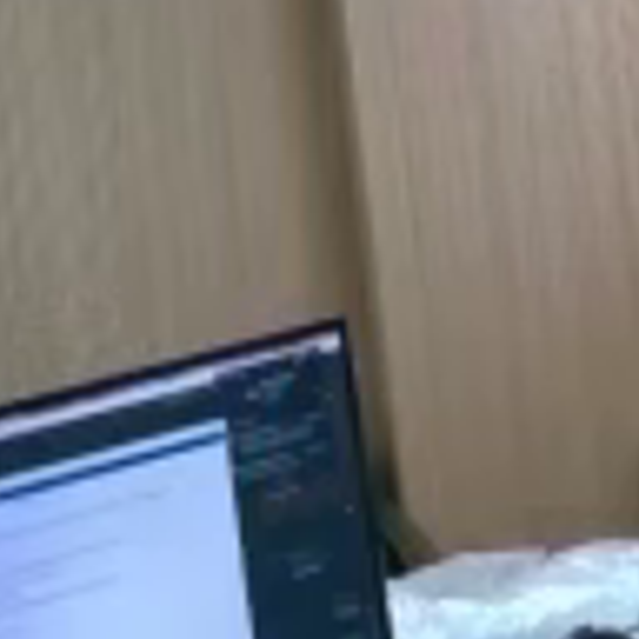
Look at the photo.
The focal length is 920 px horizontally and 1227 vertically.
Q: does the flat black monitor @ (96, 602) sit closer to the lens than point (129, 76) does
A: Yes
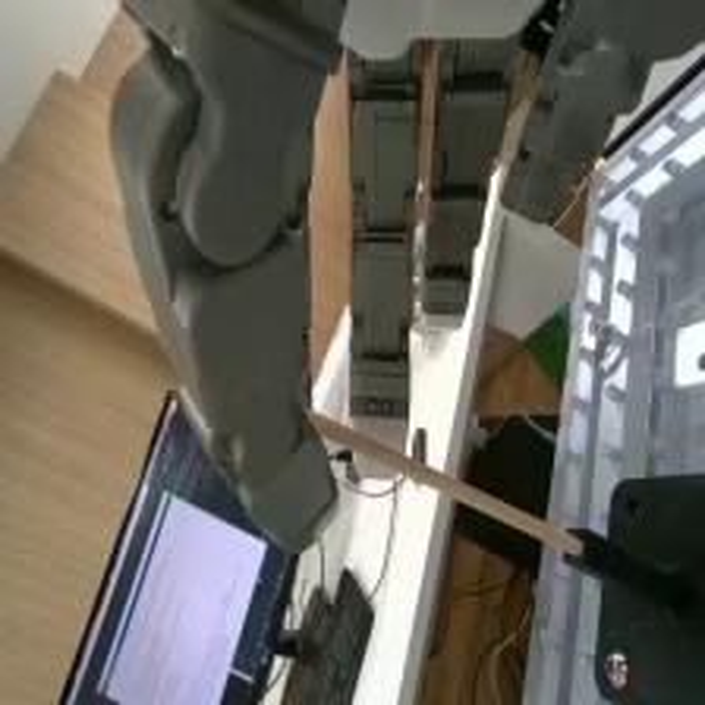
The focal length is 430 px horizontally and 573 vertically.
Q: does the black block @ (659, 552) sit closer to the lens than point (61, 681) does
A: Yes
